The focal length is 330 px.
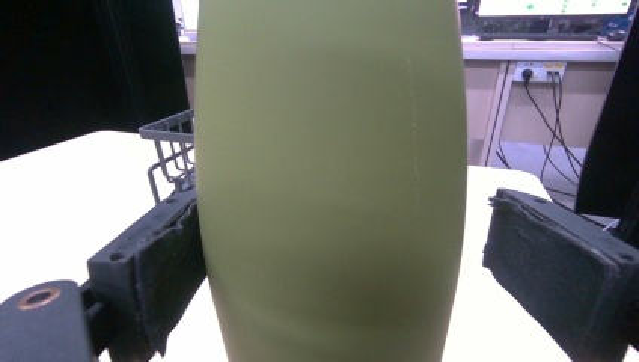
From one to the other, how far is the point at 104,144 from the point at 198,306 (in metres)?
0.488

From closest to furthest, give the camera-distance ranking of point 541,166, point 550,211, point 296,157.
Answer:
point 296,157, point 550,211, point 541,166

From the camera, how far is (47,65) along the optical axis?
122.6cm

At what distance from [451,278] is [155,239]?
61mm

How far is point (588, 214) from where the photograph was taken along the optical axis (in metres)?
1.239

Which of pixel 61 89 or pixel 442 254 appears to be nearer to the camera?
pixel 442 254

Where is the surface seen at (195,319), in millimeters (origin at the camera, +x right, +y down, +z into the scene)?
(-90, 100, 238)

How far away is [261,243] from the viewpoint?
0.196ft

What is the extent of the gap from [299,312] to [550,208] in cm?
6.6

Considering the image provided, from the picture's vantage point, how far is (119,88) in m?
1.473

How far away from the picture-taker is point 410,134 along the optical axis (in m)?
0.051

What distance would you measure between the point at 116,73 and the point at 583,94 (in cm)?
195.9

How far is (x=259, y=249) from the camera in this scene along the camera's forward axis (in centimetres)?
6.0

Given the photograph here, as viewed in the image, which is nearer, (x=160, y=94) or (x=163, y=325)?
(x=163, y=325)

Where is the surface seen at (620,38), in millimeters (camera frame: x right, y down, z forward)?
(1191, -568, 1287)

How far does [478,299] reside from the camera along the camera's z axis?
24.7 centimetres

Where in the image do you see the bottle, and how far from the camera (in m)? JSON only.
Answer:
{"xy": [332, 168], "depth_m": 0.052}

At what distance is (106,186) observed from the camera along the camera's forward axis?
43.9cm
